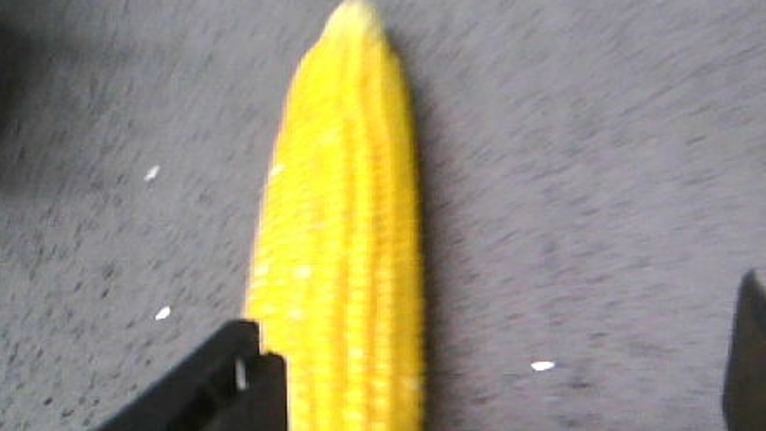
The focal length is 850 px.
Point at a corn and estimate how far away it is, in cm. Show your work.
Location: (334, 291)
Edges: (253, 253), (419, 253)
Size in pixels = 419 - 253 = 166 px
Physical size ≈ 5.0 cm
Depth = focal length × physical size / size in pixels = 850 × 5.0 / 166 = 25.6 cm
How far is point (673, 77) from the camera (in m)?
0.335
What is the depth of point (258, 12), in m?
0.369
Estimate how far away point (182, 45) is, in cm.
36.0
